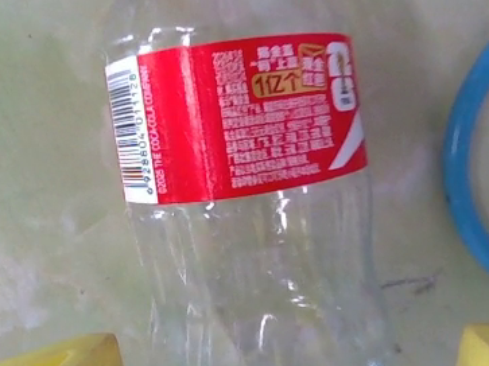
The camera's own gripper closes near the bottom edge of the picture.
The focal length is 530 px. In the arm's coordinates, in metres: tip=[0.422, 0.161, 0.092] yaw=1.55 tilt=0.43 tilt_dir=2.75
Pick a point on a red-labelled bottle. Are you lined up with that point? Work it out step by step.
Red-labelled bottle: at (237, 175)
Where the gripper would land: (283, 339)
Error right in the image ≈ -0.008 m
Error up in the image ≈ 0.032 m
Image right, in the arm's axes = (cos(yaw), sin(yaw)) = (cos(1.55), sin(1.55)) = (0.021, 1.000)
Image up, in the arm's axes = (-sin(yaw), cos(yaw)) = (-1.000, 0.021)
Move = error right · image right + error up · image up = -0.008 · (0.021, 1.000) + 0.032 · (-1.000, 0.021) = (-0.032, -0.007) m
Goal = tip + move = (0.422, 0.161) + (-0.032, -0.007) = (0.390, 0.154) m
Distance to move = √((-0.032)² + (-0.007)²) = 0.033 m
Lined up (within 0.02 m)? 0.033 ≥ 0.02, so no
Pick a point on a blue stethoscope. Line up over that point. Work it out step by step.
Blue stethoscope: at (460, 152)
Where the gripper would land: (283, 339)
Error right in the image ≈ 0.069 m
Error up in the image ≈ 0.032 m
Image right, in the arm's axes = (cos(yaw), sin(yaw)) = (cos(1.55), sin(1.55)) = (0.021, 1.000)
Image up, in the arm's axes = (-sin(yaw), cos(yaw)) = (-1.000, 0.021)
Move = error right · image right + error up · image up = 0.069 · (0.021, 1.000) + 0.032 · (-1.000, 0.021) = (-0.031, 0.070) m
Goal = tip + move = (0.422, 0.161) + (-0.031, 0.070) = (0.391, 0.231) m
Distance to move = √((-0.031)² + 0.070²) = 0.077 m
Lined up already (within 0.02 m)? 0.077 ≥ 0.02, so no
